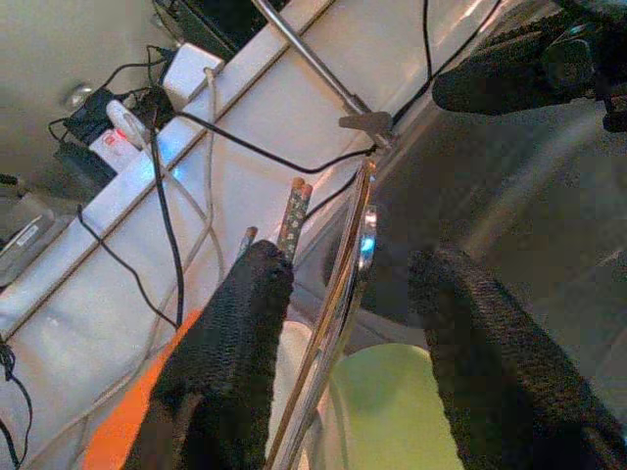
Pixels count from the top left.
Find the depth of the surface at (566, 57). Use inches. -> 5.8 inches.
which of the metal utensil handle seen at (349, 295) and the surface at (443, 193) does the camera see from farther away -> The surface at (443, 193).
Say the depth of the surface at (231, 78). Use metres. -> 0.518 metres.
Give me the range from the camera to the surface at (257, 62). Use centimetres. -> 52.7 centimetres.
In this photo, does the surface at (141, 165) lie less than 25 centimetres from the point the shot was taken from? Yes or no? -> No.
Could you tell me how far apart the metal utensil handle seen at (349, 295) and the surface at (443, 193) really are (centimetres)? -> 46.1 centimetres.
